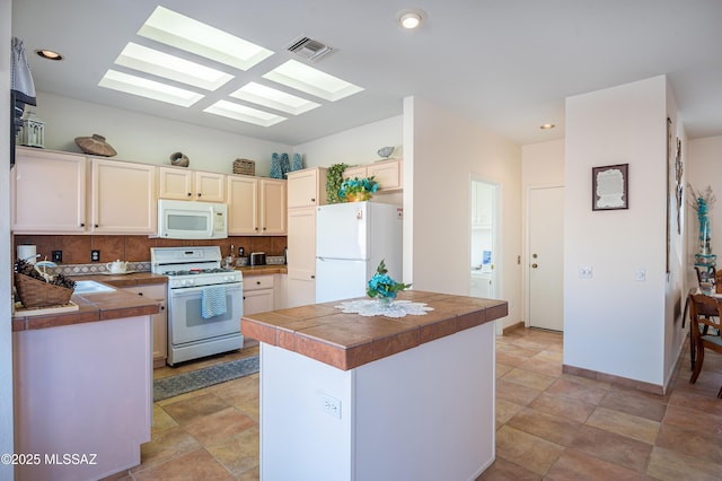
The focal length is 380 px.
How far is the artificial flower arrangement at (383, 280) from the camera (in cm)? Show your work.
Opposite edges: (380, 261), (409, 288)
Actual size: about 20.4 cm
Size in the image = sqrt((409 - 380)^2 + (288 - 261)^2) = 40 px
Depth = focal length * actual size / size in the image = 380 * 20.4 / 40 = 193.8 cm
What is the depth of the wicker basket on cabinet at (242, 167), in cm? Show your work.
Opposite edges: (232, 167), (255, 167)
Actual size: about 30.3 cm
Size in the image = 255 - 232 = 23 px
Depth = focal length * actual size / size in the image = 380 * 30.3 / 23 = 500.6 cm
